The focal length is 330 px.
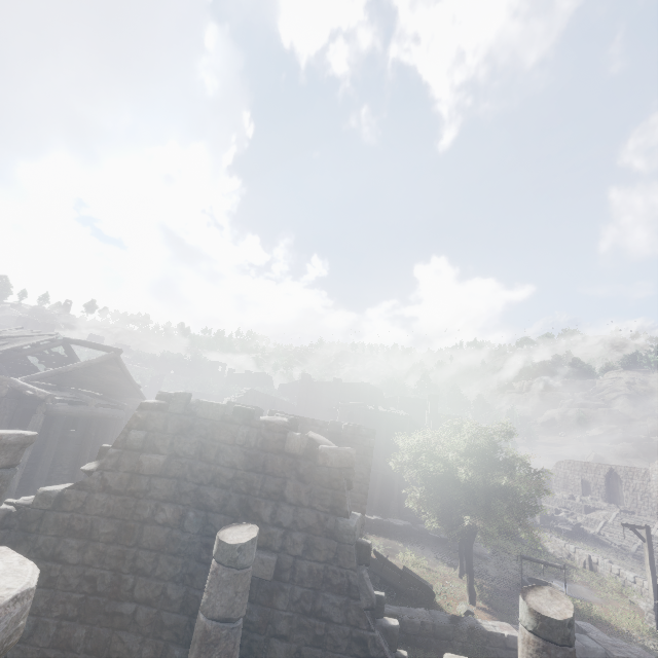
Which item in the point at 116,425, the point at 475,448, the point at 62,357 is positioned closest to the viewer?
the point at 475,448

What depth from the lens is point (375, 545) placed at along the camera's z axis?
21.7 meters

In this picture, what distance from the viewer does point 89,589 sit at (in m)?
6.03

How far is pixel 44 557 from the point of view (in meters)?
6.20

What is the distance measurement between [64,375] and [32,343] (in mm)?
4581

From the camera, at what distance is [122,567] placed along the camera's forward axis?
612cm

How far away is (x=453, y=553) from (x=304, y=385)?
3049cm

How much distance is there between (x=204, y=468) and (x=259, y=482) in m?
1.17

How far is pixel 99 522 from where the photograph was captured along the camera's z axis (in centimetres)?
637

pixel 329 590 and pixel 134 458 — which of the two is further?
pixel 134 458

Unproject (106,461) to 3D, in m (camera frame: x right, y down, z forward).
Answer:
(-4.55, 2.70, 6.72)

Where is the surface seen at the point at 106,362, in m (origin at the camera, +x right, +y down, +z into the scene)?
(-13.38, 2.01, 19.78)

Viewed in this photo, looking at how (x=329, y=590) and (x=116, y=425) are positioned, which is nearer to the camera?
(x=329, y=590)

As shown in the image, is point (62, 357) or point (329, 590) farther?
point (62, 357)

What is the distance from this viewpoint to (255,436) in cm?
675

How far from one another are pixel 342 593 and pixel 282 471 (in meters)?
2.33

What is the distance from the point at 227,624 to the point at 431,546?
81.8ft

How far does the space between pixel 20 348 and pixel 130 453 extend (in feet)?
61.2

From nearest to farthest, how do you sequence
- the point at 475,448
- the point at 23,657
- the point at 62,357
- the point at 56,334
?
the point at 23,657 < the point at 475,448 < the point at 56,334 < the point at 62,357

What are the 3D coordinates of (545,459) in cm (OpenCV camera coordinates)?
(5036, 3027, 7656)

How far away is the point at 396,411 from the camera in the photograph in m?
32.9

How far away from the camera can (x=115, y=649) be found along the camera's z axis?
5.73 m

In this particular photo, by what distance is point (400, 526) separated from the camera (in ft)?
79.5
